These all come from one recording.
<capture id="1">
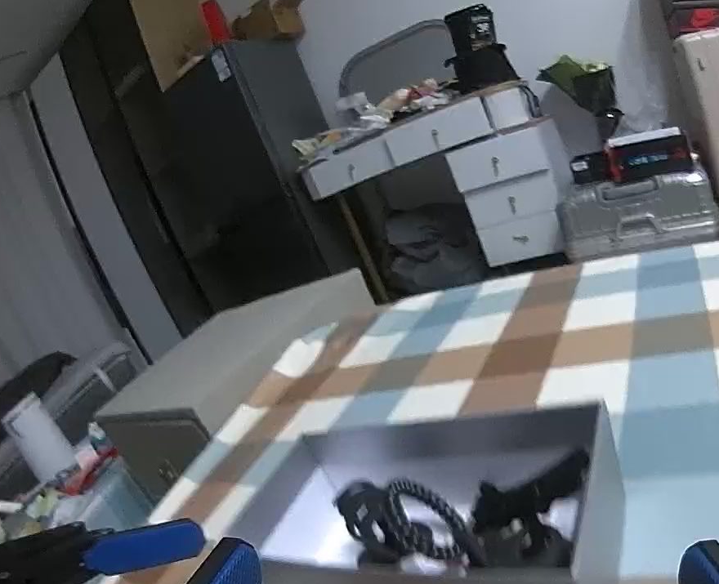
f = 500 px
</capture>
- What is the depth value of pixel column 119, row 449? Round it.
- 0.78 meters
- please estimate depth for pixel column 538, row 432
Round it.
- 0.21 meters
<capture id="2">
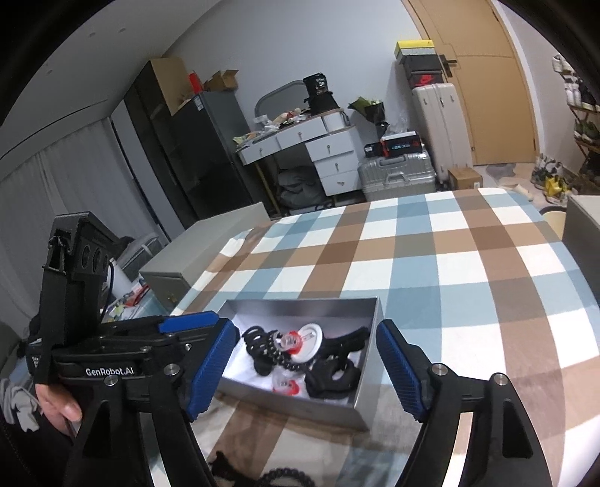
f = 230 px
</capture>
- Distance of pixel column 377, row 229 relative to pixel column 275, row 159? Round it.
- 2.00 meters
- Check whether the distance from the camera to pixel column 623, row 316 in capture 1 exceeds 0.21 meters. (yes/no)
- yes
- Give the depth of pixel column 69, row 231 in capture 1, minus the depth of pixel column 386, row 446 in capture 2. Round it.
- 2.88 meters
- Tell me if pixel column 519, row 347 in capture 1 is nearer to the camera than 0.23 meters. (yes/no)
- no
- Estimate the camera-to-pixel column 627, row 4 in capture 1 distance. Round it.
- 1.53 meters
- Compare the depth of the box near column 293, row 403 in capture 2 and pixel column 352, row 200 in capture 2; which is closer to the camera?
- the box near column 293, row 403 in capture 2
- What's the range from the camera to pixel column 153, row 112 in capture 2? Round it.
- 1.74 meters
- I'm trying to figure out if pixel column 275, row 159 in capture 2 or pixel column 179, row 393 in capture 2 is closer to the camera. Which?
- pixel column 179, row 393 in capture 2
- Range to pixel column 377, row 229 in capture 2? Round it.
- 0.39 meters
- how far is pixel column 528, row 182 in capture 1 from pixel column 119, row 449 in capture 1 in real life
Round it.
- 1.43 meters
